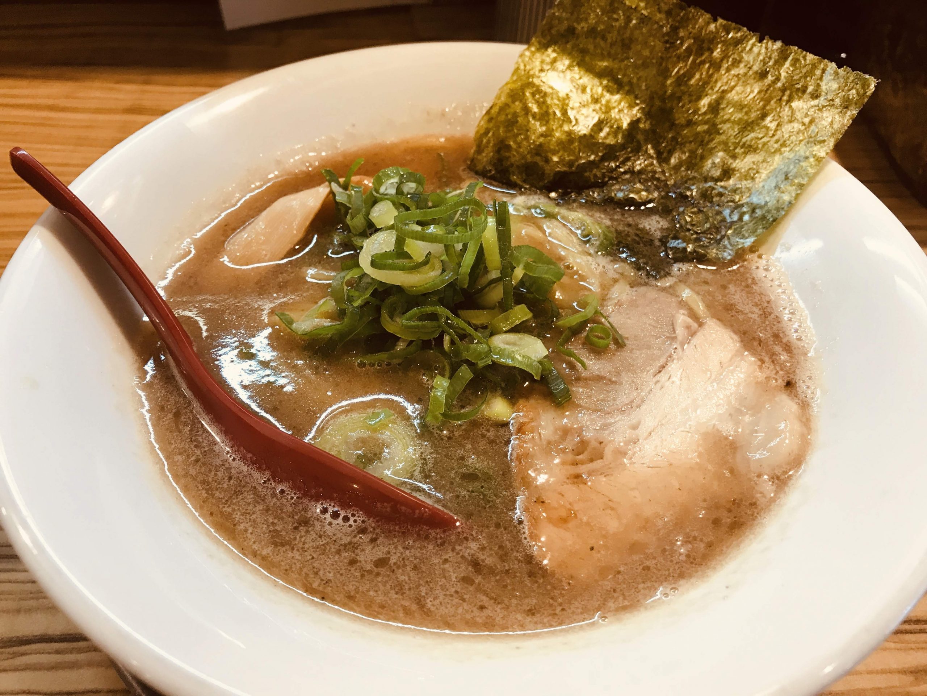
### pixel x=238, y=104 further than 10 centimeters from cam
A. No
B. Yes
B. Yes

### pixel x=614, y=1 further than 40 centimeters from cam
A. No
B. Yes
A. No

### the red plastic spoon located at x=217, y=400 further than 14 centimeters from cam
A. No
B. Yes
B. Yes

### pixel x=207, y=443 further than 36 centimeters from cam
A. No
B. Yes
A. No

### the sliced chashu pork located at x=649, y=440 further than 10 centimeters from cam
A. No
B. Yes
B. Yes

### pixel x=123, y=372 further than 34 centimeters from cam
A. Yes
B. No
B. No

